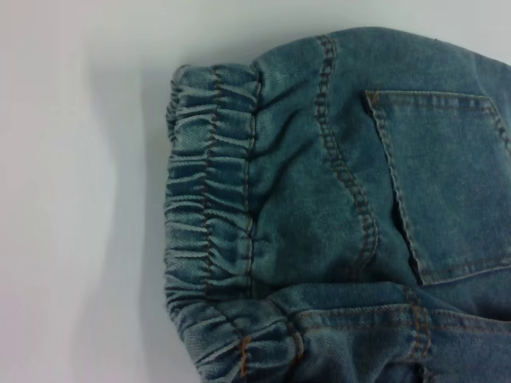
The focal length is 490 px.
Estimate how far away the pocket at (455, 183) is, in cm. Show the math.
Actual span ≈ 11.5 cm
Edge pixels: (431, 93), (479, 272)
Apparent span = √((479 − 431)² + (272 − 93)²) = 185 px
Distance from the camera = focal length × actual span ÷ apparent span = 490 × 11.5 ÷ 185 = 30.5 cm
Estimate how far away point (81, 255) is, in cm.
19.9
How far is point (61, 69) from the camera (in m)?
0.214
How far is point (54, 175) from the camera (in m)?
0.202
